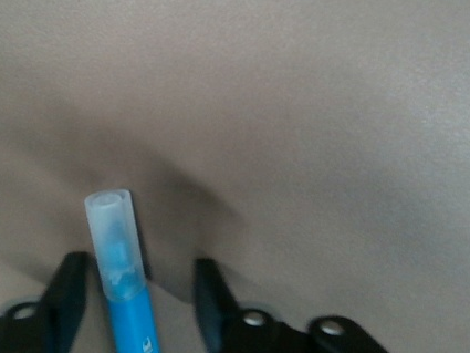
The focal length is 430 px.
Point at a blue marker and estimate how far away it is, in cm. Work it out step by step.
Location: (108, 208)
Edge pixels: (105, 295), (146, 287)
Size in the image = √((146 − 105)² + (295 − 287)²) = 42 px
True size ≈ 1.5 cm
Distance from the camera = focal length × true size ÷ size in the image = 430 × 1.5 ÷ 42 = 15.4 cm
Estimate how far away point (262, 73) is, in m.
0.134
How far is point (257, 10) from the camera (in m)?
0.130
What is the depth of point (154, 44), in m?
0.135
